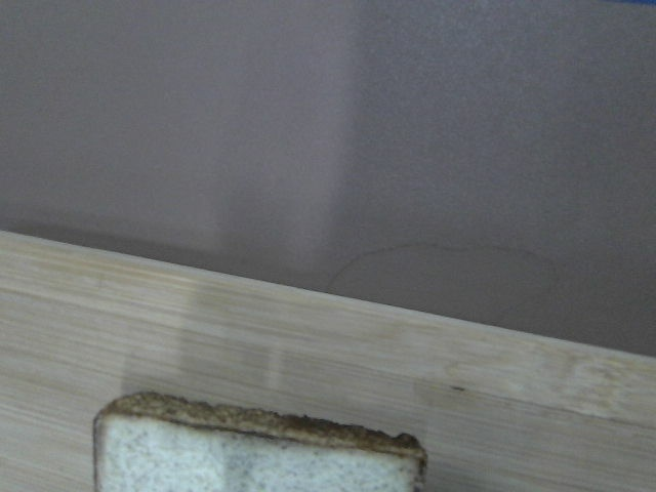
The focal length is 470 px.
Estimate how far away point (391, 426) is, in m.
0.157
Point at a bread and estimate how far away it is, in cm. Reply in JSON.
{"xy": [158, 443], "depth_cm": 15.5}
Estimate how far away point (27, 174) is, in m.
0.198
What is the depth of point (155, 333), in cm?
17.3
